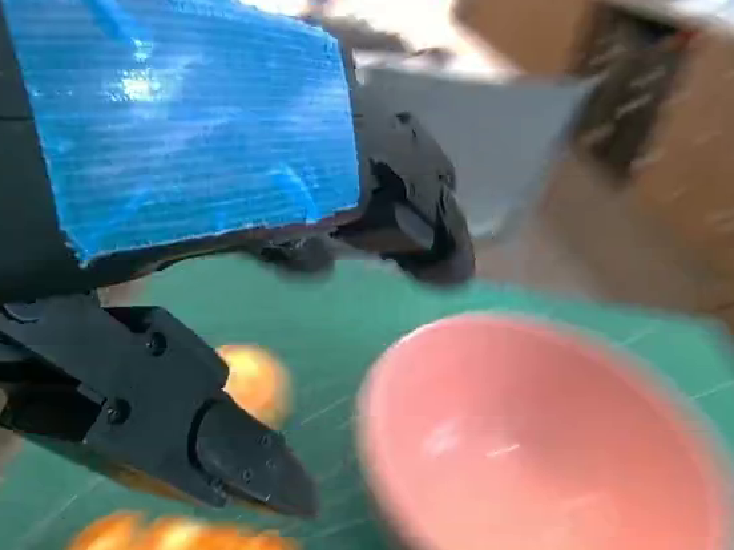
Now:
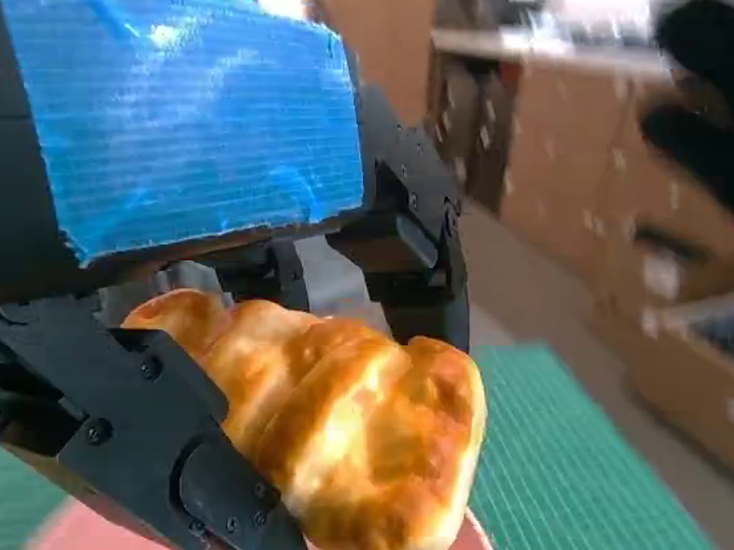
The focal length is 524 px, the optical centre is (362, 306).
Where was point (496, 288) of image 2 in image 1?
[608, 261]
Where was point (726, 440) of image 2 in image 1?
out of view
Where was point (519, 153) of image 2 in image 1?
[668, 126]
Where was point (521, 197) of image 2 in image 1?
[657, 173]
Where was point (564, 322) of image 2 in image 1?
[672, 309]
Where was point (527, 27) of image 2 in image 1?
out of view
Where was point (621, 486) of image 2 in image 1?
out of view
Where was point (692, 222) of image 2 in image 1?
out of view
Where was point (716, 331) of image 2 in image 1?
out of view
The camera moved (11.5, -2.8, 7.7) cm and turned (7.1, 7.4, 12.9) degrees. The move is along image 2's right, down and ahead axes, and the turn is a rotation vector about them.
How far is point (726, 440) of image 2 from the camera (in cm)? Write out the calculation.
Match in image 1: out of view, so can't triangulate
Depth ≈ 119.2 cm
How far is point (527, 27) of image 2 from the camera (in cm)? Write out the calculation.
Match in image 1: out of view, so can't triangulate
Depth ≈ 215.5 cm
